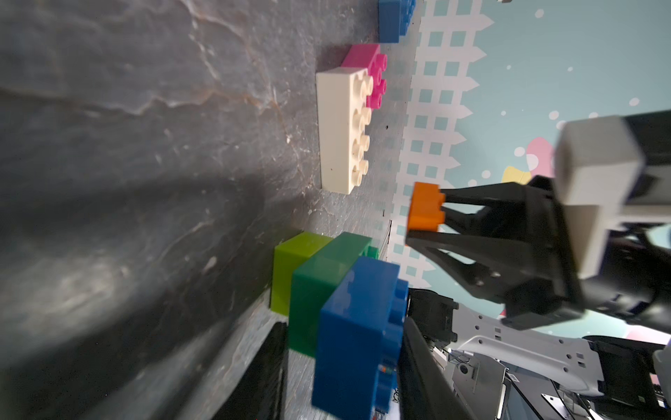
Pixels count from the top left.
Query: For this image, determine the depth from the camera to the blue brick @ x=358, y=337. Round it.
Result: 0.08 m
